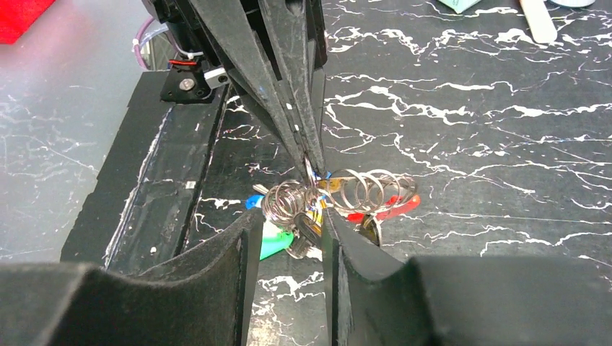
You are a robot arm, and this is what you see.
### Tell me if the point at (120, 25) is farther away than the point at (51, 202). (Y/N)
Y

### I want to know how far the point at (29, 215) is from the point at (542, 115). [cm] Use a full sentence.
From the point at (29, 215) to the point at (542, 115) it is 56.2 centimetres.

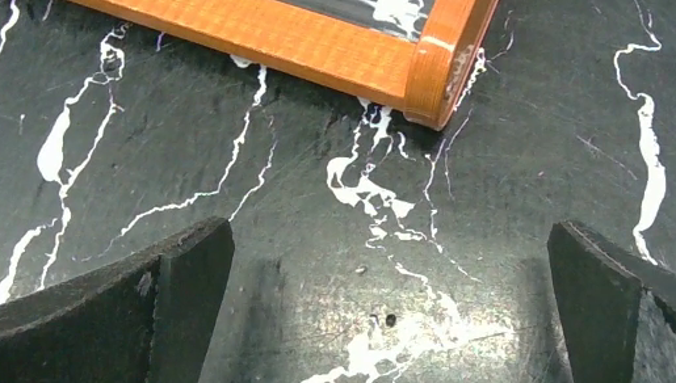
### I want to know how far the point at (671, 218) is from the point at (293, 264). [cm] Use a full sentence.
From the point at (671, 218) to the point at (293, 264) it is 11.9 centimetres.

